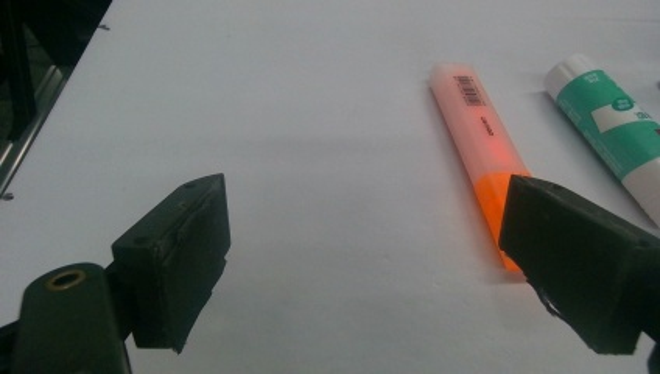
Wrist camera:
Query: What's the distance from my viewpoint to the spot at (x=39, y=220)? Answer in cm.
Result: ~13.5 centimeters
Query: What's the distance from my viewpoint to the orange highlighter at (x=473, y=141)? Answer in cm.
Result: ~15.8 centimeters
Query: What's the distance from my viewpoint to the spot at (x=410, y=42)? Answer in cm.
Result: ~22.3 centimeters
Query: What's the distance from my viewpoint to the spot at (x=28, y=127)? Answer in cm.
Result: ~102.7 centimeters
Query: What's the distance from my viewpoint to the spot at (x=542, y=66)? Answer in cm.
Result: ~21.9 centimeters
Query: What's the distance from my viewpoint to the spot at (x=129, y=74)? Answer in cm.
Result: ~18.7 centimeters
